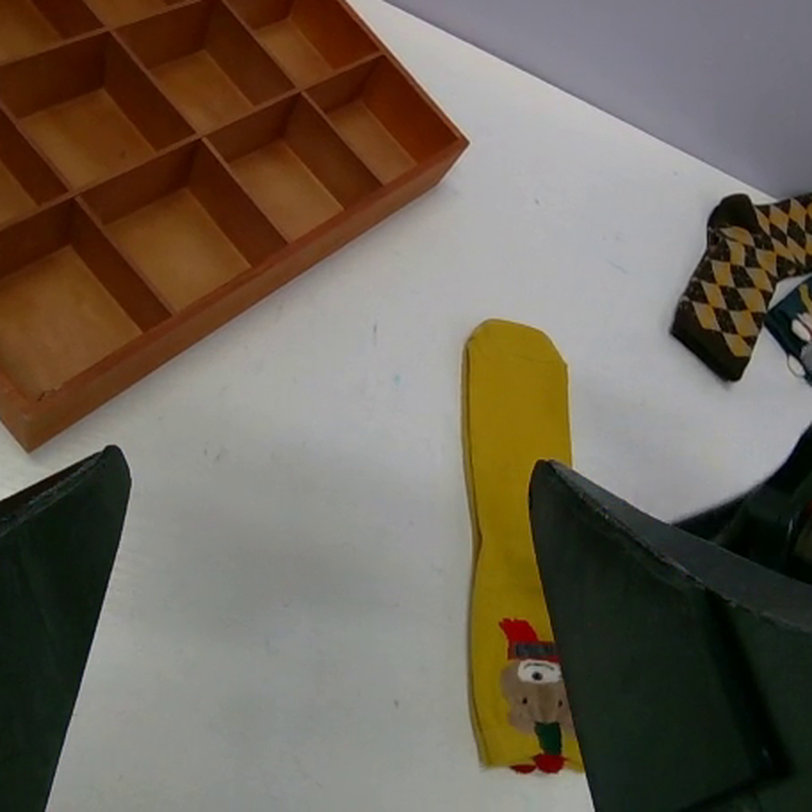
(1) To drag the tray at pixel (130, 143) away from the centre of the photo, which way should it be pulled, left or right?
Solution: Left
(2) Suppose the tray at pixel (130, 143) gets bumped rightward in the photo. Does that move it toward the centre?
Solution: Yes
